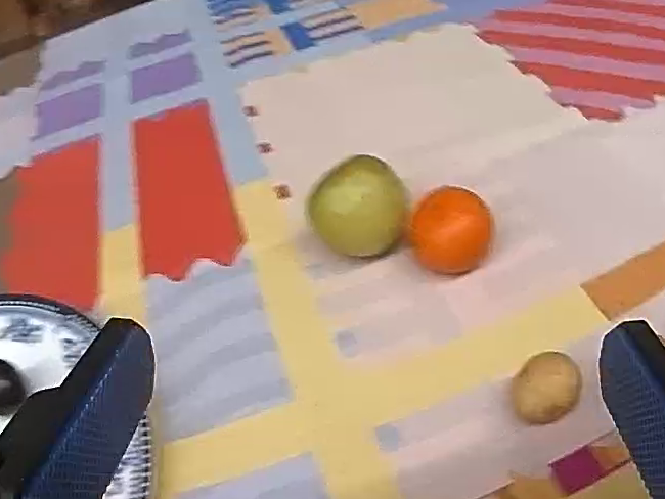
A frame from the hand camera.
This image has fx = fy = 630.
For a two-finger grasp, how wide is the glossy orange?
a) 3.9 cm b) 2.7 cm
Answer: a
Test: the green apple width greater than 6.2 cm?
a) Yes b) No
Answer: b
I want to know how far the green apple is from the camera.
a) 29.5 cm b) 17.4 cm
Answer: a
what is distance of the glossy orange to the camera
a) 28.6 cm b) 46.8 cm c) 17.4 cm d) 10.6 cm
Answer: a
